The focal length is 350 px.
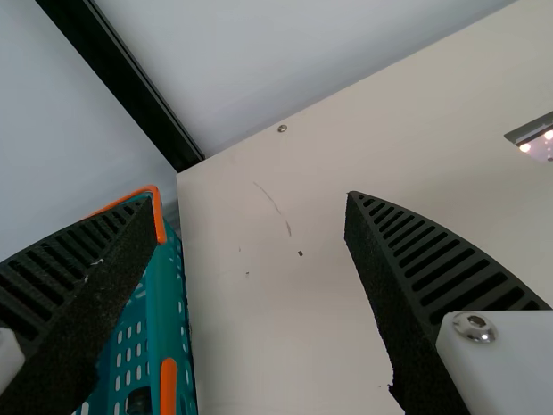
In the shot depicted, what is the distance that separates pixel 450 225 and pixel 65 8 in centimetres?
43.4

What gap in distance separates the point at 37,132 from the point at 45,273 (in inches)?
18.80

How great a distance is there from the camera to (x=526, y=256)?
270 mm

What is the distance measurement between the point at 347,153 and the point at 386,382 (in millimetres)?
243

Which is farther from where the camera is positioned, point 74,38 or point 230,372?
point 74,38

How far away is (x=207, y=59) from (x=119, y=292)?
0.417 meters

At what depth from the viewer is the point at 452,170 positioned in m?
0.339

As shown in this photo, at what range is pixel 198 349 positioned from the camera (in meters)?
0.320

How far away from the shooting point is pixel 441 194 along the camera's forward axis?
328mm

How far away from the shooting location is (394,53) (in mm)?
513

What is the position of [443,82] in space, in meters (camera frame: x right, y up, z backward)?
(0.203, 0.152, -0.419)

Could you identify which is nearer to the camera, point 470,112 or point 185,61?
point 470,112

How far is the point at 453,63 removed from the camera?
43.4cm

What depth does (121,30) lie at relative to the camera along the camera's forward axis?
0.408 m

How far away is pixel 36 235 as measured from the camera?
58.3 centimetres

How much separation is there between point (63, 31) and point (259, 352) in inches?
15.00

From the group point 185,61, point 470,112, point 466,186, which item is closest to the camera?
point 466,186

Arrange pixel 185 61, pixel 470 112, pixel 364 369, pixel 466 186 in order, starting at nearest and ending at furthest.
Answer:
pixel 364 369, pixel 466 186, pixel 470 112, pixel 185 61

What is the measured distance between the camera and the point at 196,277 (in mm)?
373

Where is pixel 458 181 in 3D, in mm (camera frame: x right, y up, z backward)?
(173, 25, -330)

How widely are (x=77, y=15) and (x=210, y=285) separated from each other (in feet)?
1.030

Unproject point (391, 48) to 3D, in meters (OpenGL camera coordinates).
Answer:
(0.169, 0.234, -0.509)

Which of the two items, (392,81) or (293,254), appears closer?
(293,254)
